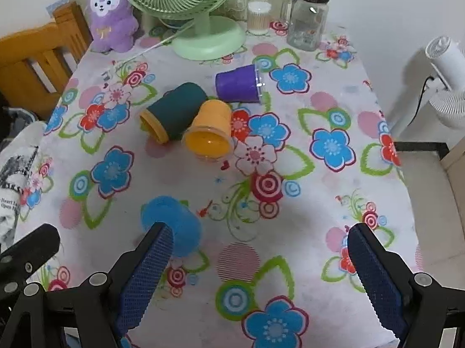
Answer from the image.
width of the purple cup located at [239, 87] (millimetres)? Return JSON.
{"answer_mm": 74}

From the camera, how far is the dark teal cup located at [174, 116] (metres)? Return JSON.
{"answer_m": 0.385}

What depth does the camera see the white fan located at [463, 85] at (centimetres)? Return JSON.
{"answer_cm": 54.4}

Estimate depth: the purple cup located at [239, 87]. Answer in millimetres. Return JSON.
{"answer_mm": 417}

